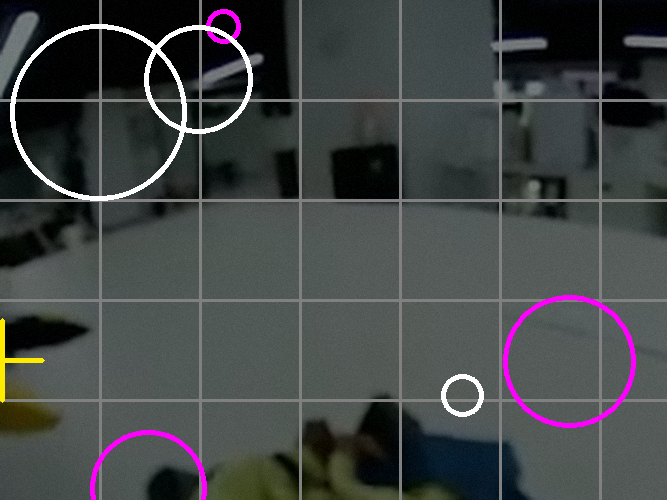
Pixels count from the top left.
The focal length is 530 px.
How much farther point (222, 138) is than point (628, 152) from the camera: 4.15 m.
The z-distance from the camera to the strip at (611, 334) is 0.53 m.
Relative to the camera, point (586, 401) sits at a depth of 0.40 m.
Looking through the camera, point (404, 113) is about 2.93 m away.
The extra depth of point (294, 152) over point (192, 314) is 2.86 m.
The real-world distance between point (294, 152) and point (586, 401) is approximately 3.35 m.
